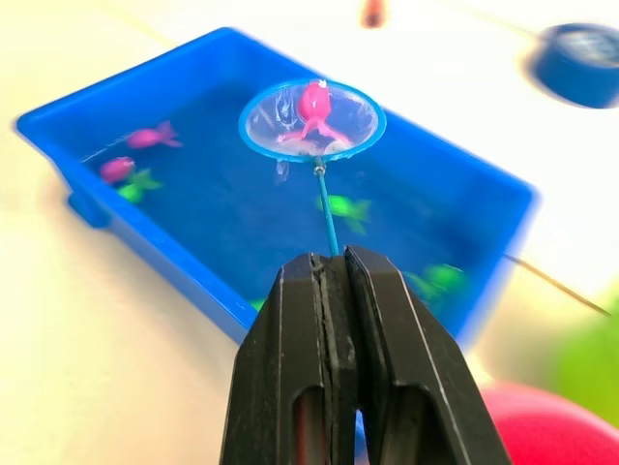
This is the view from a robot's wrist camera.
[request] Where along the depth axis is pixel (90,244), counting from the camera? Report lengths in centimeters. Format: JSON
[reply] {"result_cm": 27.3}
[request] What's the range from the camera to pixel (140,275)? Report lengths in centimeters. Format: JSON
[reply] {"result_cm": 26.2}
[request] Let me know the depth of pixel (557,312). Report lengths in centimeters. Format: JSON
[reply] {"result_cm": 27.2}
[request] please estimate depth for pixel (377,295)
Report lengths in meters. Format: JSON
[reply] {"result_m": 0.067}
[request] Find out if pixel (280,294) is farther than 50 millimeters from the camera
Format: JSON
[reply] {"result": true}
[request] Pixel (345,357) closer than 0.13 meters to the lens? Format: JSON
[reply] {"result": true}
